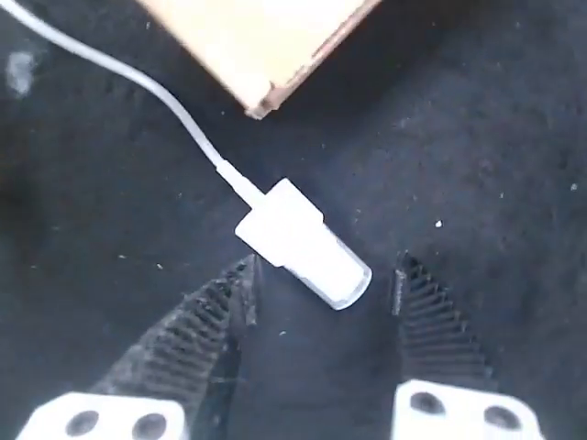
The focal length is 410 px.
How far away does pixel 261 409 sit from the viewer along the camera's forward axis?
15.7 cm

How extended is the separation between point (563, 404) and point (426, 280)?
0.099 meters

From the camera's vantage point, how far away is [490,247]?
0.489ft

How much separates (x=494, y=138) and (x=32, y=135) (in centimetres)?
15.2

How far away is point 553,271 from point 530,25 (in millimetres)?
86

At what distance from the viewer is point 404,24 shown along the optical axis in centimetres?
13.5

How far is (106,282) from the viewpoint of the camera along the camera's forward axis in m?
0.139

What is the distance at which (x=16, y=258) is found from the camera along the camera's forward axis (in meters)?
0.137

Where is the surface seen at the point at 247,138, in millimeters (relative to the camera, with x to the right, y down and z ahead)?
(-18, -27, 138)

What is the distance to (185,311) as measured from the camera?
10.3 cm

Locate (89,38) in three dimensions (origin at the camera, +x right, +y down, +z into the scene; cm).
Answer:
(-6.5, -5.6, 12.8)

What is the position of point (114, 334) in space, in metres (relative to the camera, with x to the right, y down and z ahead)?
(-0.064, 0.039, 0.143)

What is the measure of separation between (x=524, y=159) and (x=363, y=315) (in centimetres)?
7.9

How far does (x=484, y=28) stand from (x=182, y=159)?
0.108 metres

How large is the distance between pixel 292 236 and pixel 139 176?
5.3 cm

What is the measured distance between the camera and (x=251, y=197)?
139mm

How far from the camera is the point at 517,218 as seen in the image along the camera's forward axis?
148mm

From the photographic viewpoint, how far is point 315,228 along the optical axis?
0.463 feet
